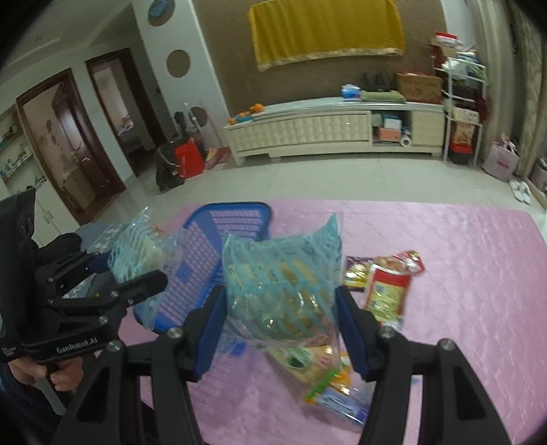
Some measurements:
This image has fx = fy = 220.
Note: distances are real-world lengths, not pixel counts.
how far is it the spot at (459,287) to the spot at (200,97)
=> 217 cm
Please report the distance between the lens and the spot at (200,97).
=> 172 cm
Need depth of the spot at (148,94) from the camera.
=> 248 cm
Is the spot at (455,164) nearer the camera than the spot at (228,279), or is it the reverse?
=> the spot at (228,279)
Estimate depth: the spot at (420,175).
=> 116 cm
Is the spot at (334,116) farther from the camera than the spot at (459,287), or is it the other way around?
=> the spot at (334,116)
